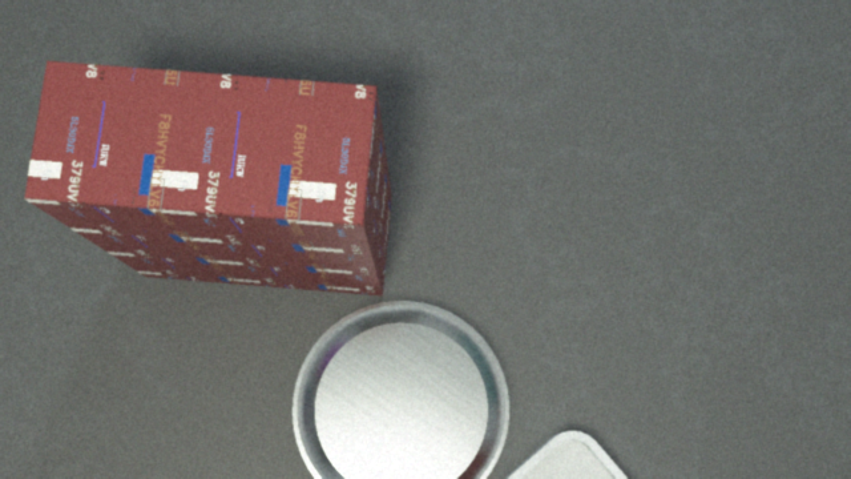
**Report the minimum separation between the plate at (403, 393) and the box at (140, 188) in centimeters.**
0.6

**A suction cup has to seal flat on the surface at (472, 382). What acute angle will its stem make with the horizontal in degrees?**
90

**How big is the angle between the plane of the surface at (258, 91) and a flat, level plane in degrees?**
0

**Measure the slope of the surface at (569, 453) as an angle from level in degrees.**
0

